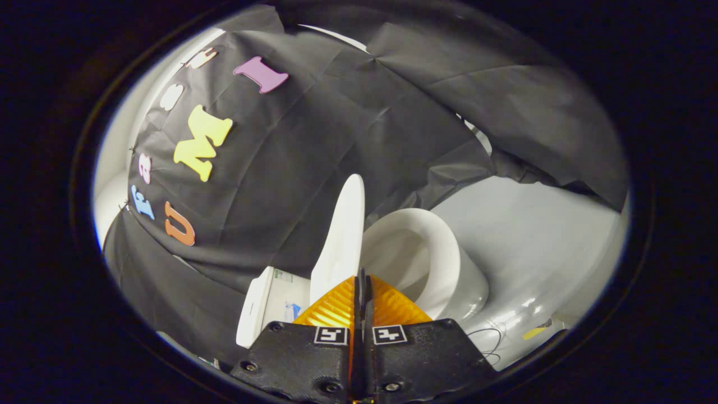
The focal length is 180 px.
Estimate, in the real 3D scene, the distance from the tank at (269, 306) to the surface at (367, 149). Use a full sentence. The distance from the tank at (269, 306) to the surface at (367, 149) is 0.874 m.
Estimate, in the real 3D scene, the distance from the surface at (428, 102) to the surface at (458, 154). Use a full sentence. The distance from the surface at (428, 102) to the surface at (458, 154) is 0.361 m.
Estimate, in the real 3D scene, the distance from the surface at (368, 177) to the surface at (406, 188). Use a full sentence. The distance from the surface at (368, 177) to the surface at (406, 188) is 0.246 m.
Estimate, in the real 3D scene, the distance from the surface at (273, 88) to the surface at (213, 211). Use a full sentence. The distance from the surface at (273, 88) to the surface at (213, 211) is 0.848 m.
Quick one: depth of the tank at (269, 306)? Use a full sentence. Along the camera's viewing axis, the tank at (269, 306) is 0.374 m out.
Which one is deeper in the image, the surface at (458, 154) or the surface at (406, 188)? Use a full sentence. Comparing the surface at (458, 154) and the surface at (406, 188), the more distant object is the surface at (406, 188).
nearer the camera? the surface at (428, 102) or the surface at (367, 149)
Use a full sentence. Between the surface at (428, 102) and the surface at (367, 149), the one more in the foreground is the surface at (428, 102).
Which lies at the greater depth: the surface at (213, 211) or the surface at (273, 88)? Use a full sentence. Seen from the camera, of the surface at (213, 211) and the surface at (273, 88) the further one is the surface at (213, 211).
